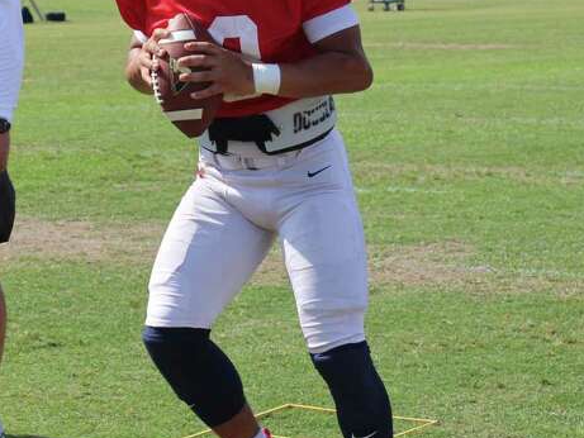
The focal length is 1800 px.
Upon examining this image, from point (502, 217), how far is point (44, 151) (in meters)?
4.79

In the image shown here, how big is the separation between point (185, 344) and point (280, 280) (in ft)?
14.2

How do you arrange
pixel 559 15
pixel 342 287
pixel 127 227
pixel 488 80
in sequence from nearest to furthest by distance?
1. pixel 342 287
2. pixel 127 227
3. pixel 488 80
4. pixel 559 15

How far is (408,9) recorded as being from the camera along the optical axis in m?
42.4

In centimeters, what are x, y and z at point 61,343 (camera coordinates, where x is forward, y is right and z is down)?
(818, -106, 57)

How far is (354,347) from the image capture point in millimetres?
5255

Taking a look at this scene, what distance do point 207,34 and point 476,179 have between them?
26.4 feet

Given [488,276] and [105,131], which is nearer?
[488,276]

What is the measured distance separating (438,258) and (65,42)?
1972cm

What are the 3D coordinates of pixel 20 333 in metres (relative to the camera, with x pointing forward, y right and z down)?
(8.37, -1.27, 0.54)

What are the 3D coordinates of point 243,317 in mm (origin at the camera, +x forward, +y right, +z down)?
(8761, -235, 478)

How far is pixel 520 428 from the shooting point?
6.71 metres

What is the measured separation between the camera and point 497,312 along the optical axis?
8.76m

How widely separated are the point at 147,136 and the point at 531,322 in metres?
7.90

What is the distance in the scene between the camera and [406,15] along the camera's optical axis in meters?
38.9

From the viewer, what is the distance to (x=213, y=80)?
5.03 meters

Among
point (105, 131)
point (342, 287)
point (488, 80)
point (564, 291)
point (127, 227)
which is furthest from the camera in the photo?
point (488, 80)

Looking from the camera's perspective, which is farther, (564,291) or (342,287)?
(564,291)

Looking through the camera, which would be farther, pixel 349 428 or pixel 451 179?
pixel 451 179

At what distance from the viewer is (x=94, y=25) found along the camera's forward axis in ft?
113

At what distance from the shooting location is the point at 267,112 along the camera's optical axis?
5295 millimetres

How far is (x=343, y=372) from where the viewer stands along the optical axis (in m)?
5.23

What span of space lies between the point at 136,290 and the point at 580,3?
37.2 m
